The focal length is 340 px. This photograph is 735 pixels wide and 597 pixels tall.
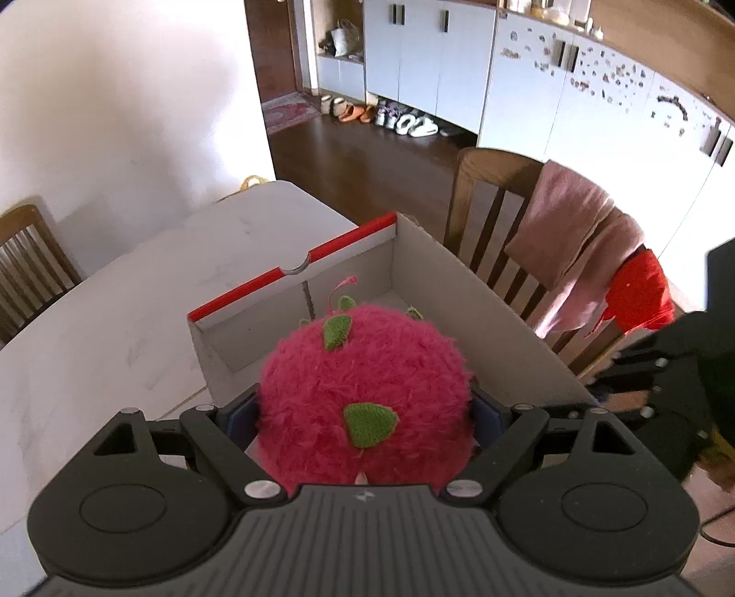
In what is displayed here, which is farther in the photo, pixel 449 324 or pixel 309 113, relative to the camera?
pixel 309 113

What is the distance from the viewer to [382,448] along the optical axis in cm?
10.4

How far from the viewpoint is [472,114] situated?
5.497 feet

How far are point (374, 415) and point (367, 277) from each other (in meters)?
0.249

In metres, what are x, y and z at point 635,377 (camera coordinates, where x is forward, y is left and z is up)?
(0.168, -0.175, -0.046)

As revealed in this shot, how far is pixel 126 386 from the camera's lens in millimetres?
320

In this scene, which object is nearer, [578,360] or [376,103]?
[578,360]

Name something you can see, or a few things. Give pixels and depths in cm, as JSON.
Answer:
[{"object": "red-trimmed cardboard box", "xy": [483, 312], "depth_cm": 26.7}, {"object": "fuzzy pink strawberry plush", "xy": [362, 394], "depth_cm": 11.0}]

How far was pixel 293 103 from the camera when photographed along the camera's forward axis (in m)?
2.489

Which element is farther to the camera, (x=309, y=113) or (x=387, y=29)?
(x=309, y=113)

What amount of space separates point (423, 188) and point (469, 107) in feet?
1.937

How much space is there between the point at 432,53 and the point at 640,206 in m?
1.407

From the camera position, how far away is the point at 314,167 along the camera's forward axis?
1.881 metres

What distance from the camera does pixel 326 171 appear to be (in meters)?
1.854

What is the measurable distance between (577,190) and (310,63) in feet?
8.994

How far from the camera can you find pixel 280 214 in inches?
18.83

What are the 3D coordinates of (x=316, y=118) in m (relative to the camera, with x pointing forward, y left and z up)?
(2.329, 0.367, 1.430)

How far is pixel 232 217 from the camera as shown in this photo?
0.479 metres
